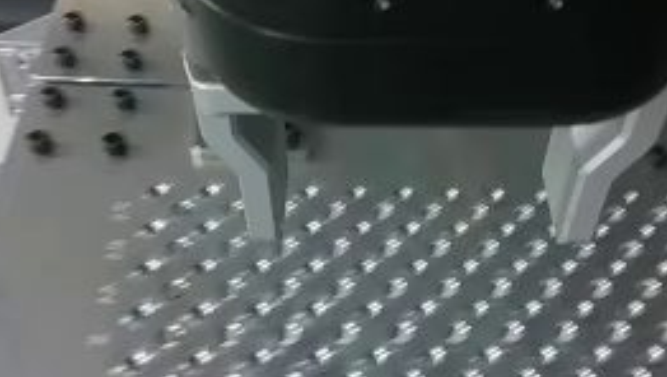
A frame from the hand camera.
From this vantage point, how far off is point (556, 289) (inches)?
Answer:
11.7 inches.
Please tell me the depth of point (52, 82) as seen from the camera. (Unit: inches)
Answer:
14.1 inches.
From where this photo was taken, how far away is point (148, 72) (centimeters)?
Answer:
36.9 centimeters.
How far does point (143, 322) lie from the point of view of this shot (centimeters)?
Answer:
27.1 centimeters.
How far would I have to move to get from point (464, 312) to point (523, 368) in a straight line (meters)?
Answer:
0.029 meters.
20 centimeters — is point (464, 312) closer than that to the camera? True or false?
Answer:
False.
